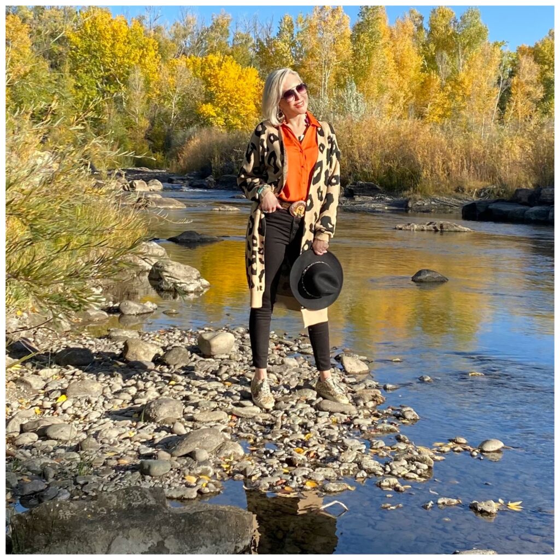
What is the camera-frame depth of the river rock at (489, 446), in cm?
482.8
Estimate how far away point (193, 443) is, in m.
4.629
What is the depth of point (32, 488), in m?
4.070
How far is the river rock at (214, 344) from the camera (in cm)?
663.9
